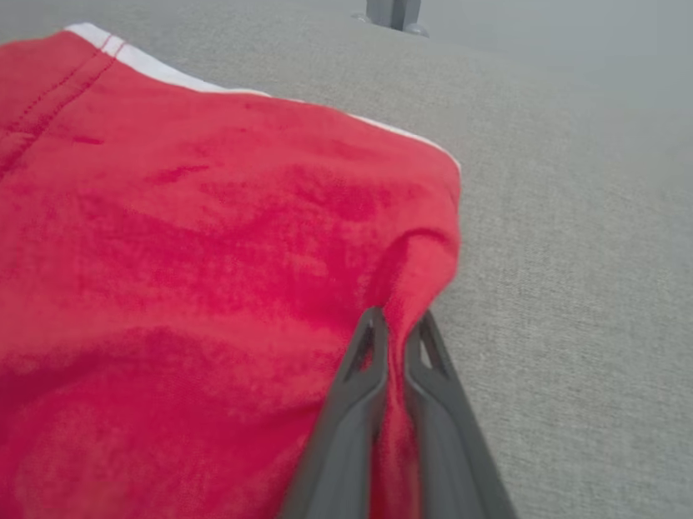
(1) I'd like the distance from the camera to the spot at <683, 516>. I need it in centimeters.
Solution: Depth: 11.9 cm.
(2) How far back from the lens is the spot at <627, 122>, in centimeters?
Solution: Approximately 26.0 cm.
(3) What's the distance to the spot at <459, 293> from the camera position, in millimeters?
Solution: Maybe 162 mm.
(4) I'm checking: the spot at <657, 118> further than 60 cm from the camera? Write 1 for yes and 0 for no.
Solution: 0
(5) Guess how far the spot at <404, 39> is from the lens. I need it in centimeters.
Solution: 29.6 cm.
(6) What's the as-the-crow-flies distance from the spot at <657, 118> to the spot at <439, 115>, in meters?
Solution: My estimate is 0.168 m.
